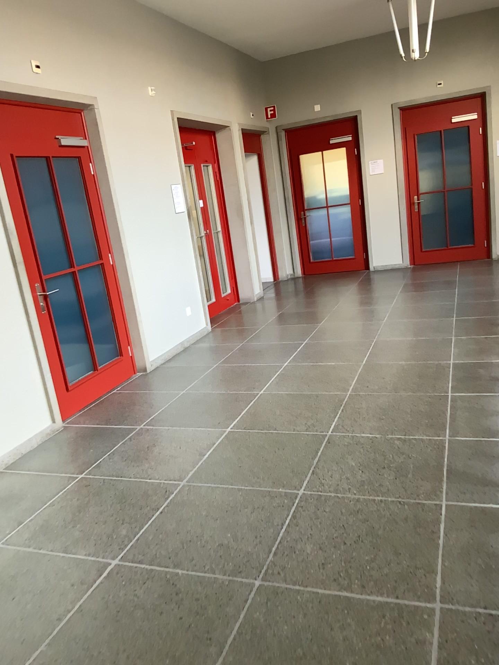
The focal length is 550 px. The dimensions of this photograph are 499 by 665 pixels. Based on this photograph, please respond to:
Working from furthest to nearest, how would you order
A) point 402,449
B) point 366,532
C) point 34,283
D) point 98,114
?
point 98,114, point 34,283, point 402,449, point 366,532

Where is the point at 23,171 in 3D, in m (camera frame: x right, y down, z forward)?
(-1.62, -1.14, 3.96)

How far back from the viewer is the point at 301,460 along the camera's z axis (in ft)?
10.5

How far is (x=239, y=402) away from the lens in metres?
4.18

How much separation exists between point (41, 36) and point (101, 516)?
3.50m

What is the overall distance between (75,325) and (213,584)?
2862mm

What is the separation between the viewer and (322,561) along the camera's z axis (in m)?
2.30

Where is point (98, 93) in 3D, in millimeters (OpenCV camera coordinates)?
(-1287, -2012, 4707)

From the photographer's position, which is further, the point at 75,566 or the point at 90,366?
the point at 90,366

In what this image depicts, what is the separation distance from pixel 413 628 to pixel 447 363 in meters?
2.77

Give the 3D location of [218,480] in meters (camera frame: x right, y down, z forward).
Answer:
(-0.18, 0.83, 3.07)

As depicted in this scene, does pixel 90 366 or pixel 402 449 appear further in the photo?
pixel 90 366

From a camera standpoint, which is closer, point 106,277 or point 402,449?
point 402,449

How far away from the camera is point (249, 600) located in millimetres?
2145

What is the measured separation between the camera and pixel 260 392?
432 centimetres

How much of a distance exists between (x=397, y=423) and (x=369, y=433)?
22 cm

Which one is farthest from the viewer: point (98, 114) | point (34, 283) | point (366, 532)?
point (98, 114)

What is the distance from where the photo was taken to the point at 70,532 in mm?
2760

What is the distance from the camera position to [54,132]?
4.31 m

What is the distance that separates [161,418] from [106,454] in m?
0.58

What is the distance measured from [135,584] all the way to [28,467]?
5.13 feet

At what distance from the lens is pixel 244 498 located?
112 inches

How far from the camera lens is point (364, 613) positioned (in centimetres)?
201
